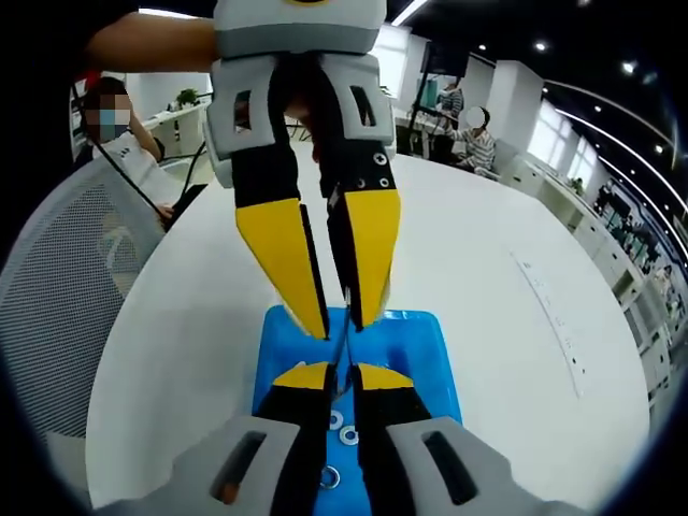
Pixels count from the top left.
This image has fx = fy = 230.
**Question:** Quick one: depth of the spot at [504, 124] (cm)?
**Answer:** Somewhere near 248.4 cm.

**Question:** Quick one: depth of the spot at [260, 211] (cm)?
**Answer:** Somewhere near 6.5 cm.

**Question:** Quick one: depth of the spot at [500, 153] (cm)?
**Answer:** Somewhere near 158.1 cm.

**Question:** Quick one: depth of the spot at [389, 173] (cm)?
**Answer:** Somewhere near 7.7 cm.

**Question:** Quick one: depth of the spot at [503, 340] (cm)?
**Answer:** Somewhere near 20.7 cm.

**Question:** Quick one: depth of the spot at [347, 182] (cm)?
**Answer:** Somewhere near 7.4 cm.

